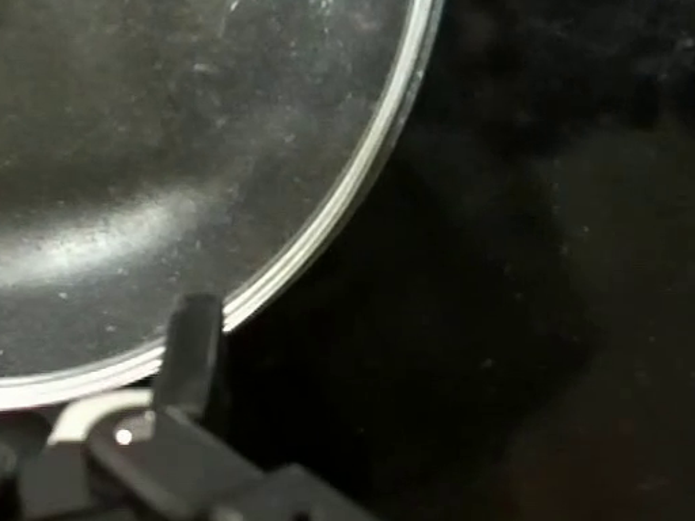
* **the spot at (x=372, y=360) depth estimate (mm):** 334
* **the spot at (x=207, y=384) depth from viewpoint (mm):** 129
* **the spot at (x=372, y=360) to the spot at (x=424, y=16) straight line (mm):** 141
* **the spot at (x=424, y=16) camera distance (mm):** 224
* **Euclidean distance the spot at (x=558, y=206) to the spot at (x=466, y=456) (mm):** 91
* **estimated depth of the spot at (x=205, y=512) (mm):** 94
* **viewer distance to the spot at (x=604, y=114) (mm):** 302
